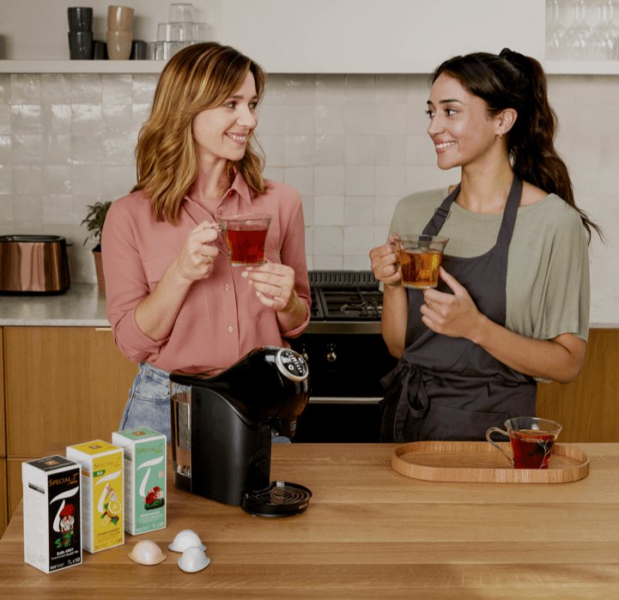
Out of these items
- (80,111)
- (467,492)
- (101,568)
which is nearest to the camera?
(101,568)

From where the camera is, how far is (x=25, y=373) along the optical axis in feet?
9.77

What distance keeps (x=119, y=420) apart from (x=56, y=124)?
127cm

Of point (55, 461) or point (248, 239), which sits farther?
point (248, 239)

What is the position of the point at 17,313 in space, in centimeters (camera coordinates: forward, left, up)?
(300, 101, -5)

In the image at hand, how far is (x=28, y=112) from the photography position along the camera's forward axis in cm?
349

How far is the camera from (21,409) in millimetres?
3000

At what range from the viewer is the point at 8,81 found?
3467 mm

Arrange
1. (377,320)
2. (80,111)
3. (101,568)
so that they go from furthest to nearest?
(80,111) → (377,320) → (101,568)

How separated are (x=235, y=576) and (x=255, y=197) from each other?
1.01 metres

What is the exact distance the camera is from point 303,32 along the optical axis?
3014 mm

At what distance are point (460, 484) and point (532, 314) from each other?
566 millimetres

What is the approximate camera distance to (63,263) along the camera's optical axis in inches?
131

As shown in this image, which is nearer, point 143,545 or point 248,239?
point 143,545

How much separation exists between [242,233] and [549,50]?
2.03 meters

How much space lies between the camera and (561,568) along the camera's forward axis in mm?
1299

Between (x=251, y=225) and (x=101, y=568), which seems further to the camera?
(x=251, y=225)

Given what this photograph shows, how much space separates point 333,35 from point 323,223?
2.70 ft

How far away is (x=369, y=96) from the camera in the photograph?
349 centimetres

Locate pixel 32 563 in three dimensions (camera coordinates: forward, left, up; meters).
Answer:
(1.28, 0.41, -0.39)

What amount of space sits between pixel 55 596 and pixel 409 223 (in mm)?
1301

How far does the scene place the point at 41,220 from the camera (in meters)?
3.57

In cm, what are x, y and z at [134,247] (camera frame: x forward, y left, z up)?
(194, 39, 12)
